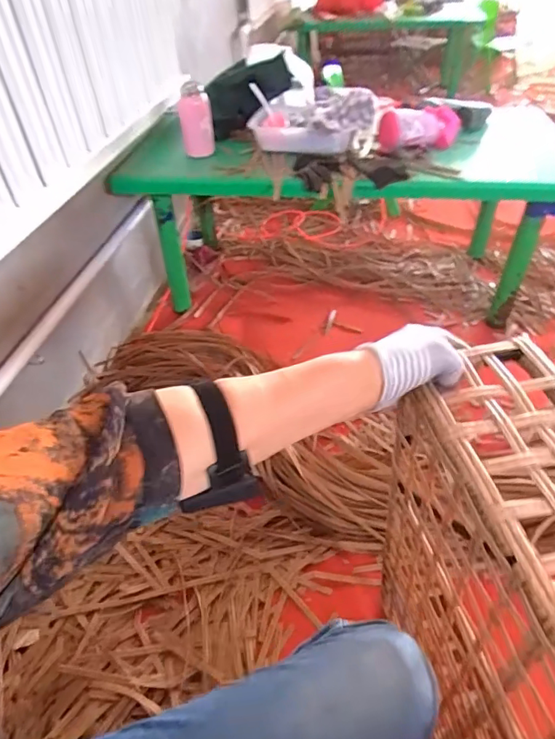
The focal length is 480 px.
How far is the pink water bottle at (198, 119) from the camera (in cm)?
137.5
